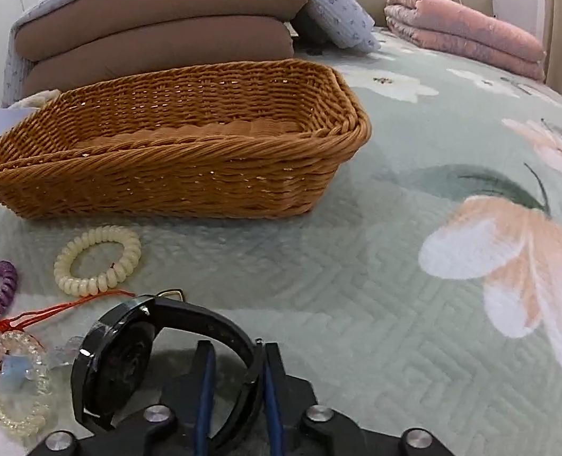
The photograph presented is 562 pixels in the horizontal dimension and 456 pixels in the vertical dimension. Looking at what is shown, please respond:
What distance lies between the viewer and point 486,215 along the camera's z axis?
20.4cm

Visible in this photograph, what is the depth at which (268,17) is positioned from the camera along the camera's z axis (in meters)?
0.550

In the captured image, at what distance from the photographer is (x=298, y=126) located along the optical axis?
0.920 feet

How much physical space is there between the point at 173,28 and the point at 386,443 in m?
0.674

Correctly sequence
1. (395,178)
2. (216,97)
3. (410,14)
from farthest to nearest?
(410,14) → (216,97) → (395,178)

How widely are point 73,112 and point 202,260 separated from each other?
253 millimetres

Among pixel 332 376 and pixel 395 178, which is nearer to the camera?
pixel 332 376

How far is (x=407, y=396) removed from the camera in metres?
0.113

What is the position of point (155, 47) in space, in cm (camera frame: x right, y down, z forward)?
(-22.7, -35.9, 52.9)

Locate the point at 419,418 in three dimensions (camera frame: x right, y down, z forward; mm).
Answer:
(58, 73, 105)

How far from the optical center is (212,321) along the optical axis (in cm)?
11.5

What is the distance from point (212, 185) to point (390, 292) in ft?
0.346

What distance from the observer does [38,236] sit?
191mm

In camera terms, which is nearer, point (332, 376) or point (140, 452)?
point (140, 452)

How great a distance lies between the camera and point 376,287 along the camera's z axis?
6.16 inches

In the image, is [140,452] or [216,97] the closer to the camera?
[140,452]

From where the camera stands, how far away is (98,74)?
21.24 inches

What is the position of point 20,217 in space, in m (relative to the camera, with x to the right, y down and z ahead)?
(-0.220, -0.017, 0.214)

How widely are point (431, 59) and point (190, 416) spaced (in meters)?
0.969

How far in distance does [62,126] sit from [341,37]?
0.575m

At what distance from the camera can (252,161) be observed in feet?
0.481

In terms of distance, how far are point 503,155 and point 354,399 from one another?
0.313 meters

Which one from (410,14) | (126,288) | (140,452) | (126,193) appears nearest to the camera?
(140,452)
